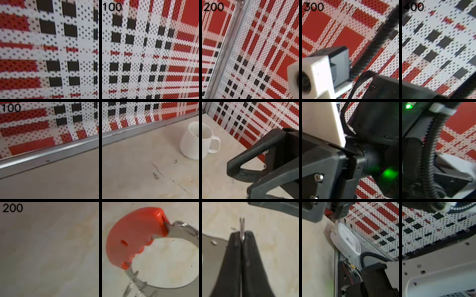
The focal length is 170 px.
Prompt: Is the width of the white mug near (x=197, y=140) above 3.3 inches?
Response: yes

